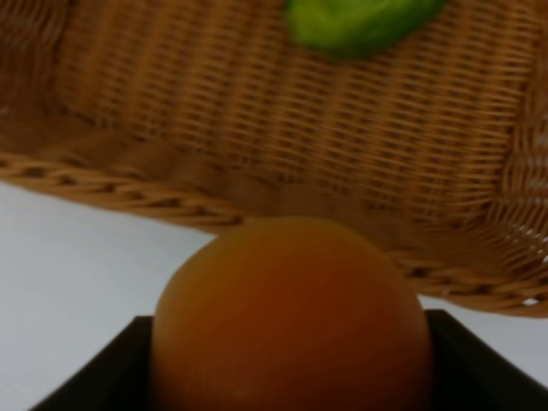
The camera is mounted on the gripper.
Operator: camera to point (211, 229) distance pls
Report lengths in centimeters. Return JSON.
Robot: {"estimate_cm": 21}
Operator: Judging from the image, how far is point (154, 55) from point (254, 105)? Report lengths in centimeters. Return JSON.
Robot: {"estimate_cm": 6}
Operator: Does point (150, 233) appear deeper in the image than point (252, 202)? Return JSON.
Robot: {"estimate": true}
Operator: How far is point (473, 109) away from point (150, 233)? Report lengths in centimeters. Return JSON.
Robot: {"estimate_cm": 18}
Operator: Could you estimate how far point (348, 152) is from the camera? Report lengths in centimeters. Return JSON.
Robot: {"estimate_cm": 27}
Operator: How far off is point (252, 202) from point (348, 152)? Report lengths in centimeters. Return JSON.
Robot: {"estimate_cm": 7}
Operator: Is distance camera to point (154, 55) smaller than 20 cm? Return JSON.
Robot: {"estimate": false}
